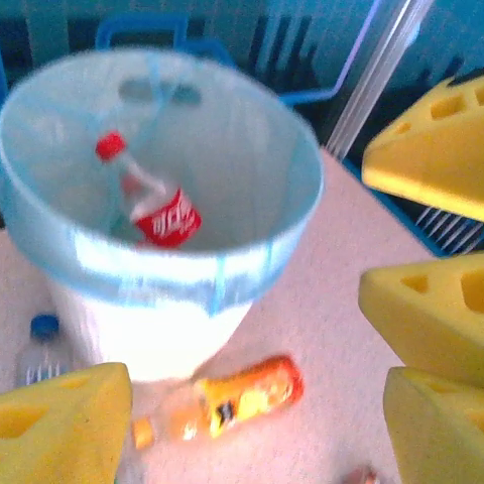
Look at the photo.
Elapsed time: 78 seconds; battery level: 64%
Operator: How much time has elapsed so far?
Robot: So far, 78 seconds have elapsed.
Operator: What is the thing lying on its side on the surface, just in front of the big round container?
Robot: It is a plastic bottle with an orange and yellow label and an orange-yellow cap.
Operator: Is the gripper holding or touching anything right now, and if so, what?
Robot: Nothing that can be seen
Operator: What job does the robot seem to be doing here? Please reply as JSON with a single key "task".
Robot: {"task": "putting plastic bottles into a bin"}
Operator: The bin at 49,252: still ahead of the fingertips after they advance 12 centimetres in the direction they face? Yes or no?
Robot: Yes.
